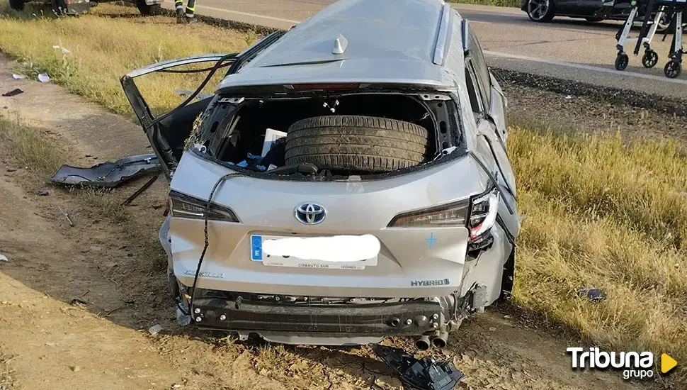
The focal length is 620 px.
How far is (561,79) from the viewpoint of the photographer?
801cm

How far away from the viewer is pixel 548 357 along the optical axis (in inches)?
125

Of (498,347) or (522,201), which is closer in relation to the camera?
(498,347)

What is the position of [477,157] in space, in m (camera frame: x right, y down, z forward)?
(0.61, -0.17, 2.81)

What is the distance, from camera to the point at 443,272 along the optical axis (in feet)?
8.63

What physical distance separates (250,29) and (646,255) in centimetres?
1064

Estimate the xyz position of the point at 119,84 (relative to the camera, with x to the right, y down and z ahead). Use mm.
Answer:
(-3176, -1571, 8750)

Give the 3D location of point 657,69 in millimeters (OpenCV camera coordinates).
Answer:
(4264, -1707, 8383)

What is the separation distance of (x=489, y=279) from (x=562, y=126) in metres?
4.12

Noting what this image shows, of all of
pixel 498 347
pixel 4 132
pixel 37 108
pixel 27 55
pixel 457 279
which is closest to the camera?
pixel 457 279

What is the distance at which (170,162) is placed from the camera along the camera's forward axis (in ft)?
13.7

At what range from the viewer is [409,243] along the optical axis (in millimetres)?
2594

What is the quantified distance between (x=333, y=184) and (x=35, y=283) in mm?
2368

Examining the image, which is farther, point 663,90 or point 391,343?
point 663,90

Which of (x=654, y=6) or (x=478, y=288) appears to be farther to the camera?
(x=654, y=6)

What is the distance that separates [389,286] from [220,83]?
53.9 inches

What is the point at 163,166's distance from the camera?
13.7 feet

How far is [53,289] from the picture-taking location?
3865mm

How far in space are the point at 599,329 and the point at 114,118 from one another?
6313 mm

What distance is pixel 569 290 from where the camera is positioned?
145 inches

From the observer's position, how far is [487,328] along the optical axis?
3.44 metres

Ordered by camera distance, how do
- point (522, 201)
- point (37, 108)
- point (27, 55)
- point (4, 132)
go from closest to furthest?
1. point (522, 201)
2. point (4, 132)
3. point (37, 108)
4. point (27, 55)

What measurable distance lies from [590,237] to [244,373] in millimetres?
2459
